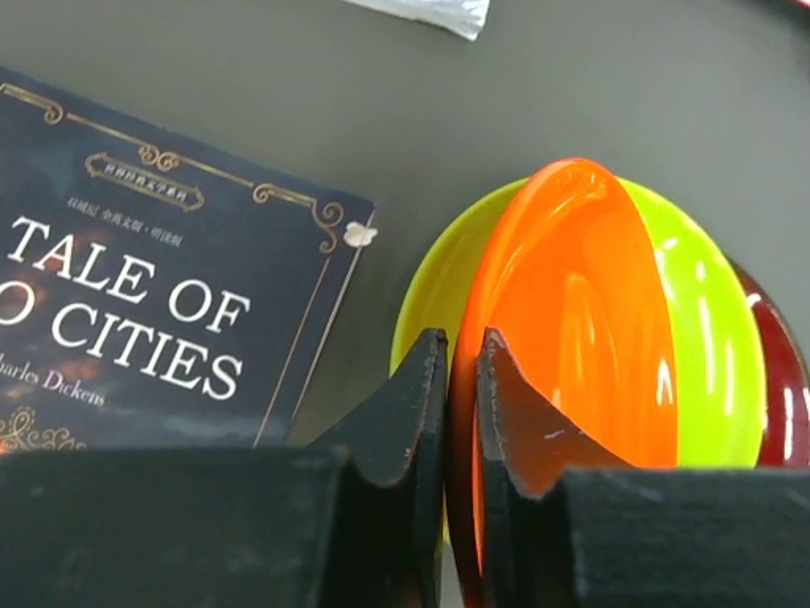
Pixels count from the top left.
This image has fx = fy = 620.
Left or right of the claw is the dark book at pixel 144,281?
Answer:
Going by the photo, left.
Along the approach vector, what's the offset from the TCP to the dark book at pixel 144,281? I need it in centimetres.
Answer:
Something like 4.0 cm.
